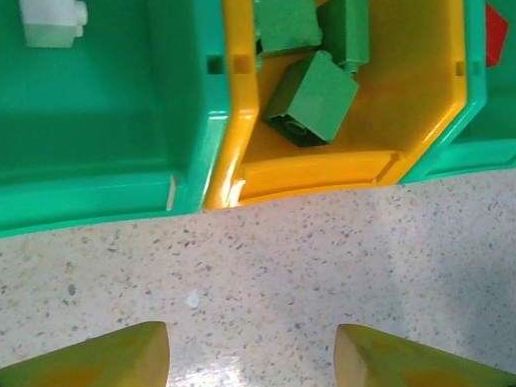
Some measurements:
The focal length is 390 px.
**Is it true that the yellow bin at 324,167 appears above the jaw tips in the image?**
yes

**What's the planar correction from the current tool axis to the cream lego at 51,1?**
left 7.9 cm / up 7.4 cm

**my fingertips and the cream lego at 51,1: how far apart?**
14.8 cm

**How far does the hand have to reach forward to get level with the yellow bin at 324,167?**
11.5 cm

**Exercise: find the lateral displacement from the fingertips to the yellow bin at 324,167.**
right 3.6 cm

